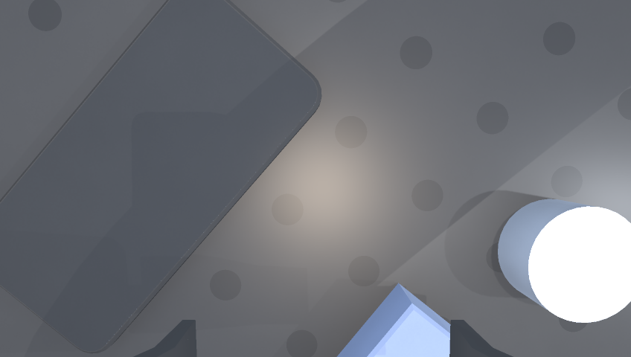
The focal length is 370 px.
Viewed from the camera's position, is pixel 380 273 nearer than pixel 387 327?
No

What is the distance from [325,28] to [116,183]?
0.367 ft

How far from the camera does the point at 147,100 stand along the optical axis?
0.15m

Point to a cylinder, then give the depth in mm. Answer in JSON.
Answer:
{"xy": [568, 258], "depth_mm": 144}

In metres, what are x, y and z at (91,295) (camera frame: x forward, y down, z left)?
(0.159, 0.051, 0.097)

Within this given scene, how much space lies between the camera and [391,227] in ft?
0.55

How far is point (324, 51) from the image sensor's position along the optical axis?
0.16 metres

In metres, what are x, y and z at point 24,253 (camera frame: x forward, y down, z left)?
(0.157, 0.032, 0.125)

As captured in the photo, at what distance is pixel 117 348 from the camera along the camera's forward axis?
0.17m

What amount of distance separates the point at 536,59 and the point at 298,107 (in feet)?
0.35

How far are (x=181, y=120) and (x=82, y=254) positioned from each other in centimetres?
7.2

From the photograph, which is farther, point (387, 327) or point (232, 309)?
point (232, 309)

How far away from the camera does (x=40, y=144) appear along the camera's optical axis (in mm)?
162

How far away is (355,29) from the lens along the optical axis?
16.1 centimetres

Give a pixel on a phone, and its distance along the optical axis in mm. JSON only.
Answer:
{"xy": [149, 167], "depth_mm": 156}

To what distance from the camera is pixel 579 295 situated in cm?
14.6

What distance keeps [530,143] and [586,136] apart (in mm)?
26

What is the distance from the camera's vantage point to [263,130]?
0.15m
